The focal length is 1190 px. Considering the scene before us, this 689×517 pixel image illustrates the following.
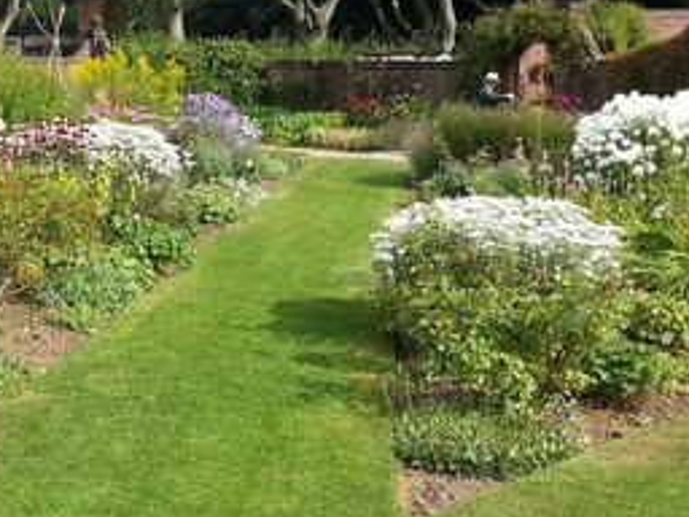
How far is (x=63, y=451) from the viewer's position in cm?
485

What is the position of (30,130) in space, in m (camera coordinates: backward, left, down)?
(-8.54, 2.30, -0.94)

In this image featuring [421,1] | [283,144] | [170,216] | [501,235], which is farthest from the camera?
[421,1]

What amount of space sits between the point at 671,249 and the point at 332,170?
638 cm

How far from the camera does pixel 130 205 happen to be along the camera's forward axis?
345 inches

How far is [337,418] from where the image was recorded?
5.47 m

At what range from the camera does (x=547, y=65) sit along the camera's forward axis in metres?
17.0

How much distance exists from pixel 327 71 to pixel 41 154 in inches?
495

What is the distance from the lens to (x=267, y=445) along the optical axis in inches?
200

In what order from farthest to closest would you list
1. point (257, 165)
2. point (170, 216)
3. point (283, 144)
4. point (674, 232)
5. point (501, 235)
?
1. point (283, 144)
2. point (257, 165)
3. point (170, 216)
4. point (674, 232)
5. point (501, 235)

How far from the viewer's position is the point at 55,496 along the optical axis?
4.41m

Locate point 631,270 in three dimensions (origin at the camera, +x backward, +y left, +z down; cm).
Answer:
(-713, -161, 6)

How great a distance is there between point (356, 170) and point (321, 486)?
30.6 ft

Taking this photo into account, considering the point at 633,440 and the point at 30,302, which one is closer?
the point at 633,440

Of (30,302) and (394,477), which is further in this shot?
(30,302)

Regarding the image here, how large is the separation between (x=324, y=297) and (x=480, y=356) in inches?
87.4

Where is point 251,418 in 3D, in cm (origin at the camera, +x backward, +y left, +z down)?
(-540, 42, 72)

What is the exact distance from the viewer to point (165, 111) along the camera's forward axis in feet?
40.1

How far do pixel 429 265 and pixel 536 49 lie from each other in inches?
445

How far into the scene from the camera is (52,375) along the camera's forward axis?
5.85 metres

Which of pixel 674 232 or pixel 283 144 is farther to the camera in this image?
pixel 283 144

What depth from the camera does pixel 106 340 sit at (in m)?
6.49

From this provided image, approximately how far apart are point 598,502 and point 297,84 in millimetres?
16715
